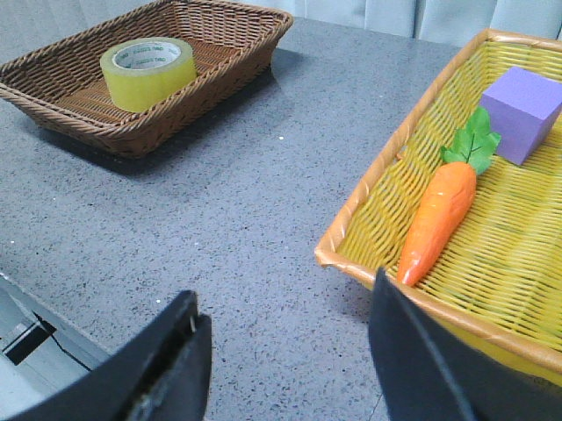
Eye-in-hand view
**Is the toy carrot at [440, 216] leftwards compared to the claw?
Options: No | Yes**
No

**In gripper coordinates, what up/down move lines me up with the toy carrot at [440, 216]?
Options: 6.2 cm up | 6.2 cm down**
6.2 cm down

